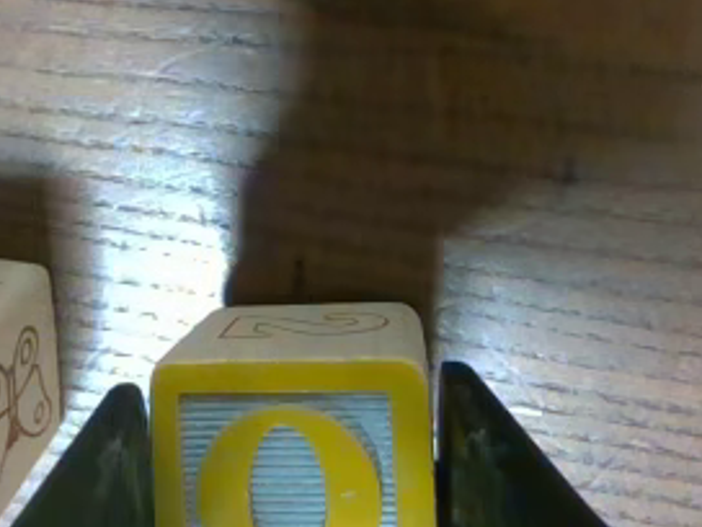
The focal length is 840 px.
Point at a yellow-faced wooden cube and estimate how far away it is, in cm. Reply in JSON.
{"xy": [292, 430], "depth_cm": 8.6}
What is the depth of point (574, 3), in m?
0.104
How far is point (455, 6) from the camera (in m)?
0.107
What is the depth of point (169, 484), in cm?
8.8
